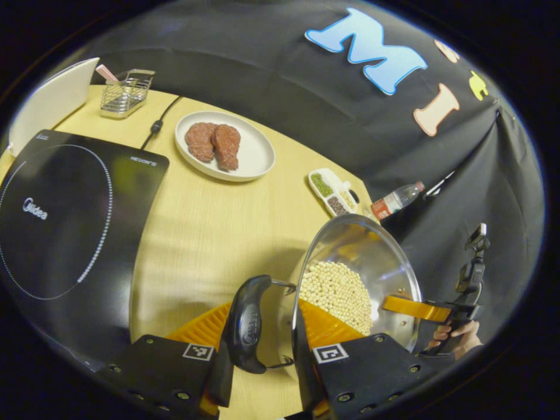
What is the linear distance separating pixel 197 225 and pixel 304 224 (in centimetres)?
21.6

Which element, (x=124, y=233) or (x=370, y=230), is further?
(x=370, y=230)

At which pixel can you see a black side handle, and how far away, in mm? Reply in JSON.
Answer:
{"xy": [247, 323], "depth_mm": 86}

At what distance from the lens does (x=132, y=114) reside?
253mm

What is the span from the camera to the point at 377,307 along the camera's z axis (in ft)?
0.799

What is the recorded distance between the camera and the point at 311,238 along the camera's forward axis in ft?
1.206

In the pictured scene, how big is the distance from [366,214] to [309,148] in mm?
341

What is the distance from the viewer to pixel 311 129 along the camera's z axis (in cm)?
59.2

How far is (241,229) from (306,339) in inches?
8.65

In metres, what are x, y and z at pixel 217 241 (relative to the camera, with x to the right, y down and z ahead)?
(-0.086, 0.049, 0.244)

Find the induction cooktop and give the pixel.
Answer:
[62, 222]

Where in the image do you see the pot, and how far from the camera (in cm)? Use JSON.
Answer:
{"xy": [364, 272], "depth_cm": 27.0}

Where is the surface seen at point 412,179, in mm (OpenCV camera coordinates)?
(774, -204, 868)

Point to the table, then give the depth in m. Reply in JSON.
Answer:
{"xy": [209, 222], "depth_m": 0.252}

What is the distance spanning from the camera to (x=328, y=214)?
0.456 metres

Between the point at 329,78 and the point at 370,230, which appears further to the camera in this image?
the point at 329,78

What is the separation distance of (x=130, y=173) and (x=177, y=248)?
0.119 metres

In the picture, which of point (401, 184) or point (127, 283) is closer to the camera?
point (127, 283)

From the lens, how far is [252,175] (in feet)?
1.053

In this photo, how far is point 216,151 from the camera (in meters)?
0.318

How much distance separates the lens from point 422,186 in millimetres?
452
